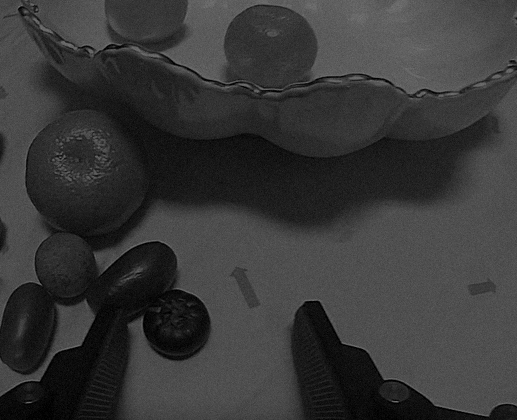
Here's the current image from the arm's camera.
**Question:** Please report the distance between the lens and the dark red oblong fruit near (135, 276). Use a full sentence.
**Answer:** The camera depth at the dark red oblong fruit near (135, 276) is 127 mm.

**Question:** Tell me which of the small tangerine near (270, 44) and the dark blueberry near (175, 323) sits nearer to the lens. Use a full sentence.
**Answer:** When the small tangerine near (270, 44) and the dark blueberry near (175, 323) are compared by distance to the camera, the closer is the dark blueberry.

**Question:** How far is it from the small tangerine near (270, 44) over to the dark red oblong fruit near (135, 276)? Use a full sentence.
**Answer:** The dark red oblong fruit near (135, 276) lies at a distance from the small tangerine near (270, 44) of about 116 mm.

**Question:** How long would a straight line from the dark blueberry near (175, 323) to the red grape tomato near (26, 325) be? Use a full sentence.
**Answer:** Measured point to point, the dark blueberry near (175, 323) and the red grape tomato near (26, 325) are 48 mm apart.

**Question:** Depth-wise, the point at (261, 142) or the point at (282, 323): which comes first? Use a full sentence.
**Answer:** Of the two, the point at (261, 142) and the point at (282, 323), the one nearest the camera is the point at (282, 323).

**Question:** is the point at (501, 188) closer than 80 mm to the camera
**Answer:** no

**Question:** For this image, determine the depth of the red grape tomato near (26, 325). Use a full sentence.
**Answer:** The z-distance from the camera to the red grape tomato near (26, 325) is 113 mm.

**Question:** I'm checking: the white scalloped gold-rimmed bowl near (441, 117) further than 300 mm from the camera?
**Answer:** no

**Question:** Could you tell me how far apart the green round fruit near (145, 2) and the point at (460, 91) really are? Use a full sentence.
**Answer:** The straight-line distance between the green round fruit near (145, 2) and the point at (460, 91) is 162 mm.

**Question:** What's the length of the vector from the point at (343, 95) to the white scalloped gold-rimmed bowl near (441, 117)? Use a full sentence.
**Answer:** Taking depth into account, the point at (343, 95) and the white scalloped gold-rimmed bowl near (441, 117) are 51 mm apart.

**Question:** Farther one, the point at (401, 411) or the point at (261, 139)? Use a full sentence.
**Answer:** When the point at (401, 411) and the point at (261, 139) are compared by camera distance, the farther is the point at (261, 139).

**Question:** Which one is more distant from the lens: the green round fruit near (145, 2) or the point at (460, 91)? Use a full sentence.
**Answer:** Of the pair the green round fruit near (145, 2) and the point at (460, 91), the one farther out is the green round fruit near (145, 2).

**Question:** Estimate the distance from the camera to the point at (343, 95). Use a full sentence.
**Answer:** Relative to the camera, the point at (343, 95) sits at a depth of 107 mm.

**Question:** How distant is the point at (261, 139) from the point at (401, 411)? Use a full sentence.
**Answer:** The Euclidean distance from the point at (401, 411) to the point at (261, 139) measures 136 mm.

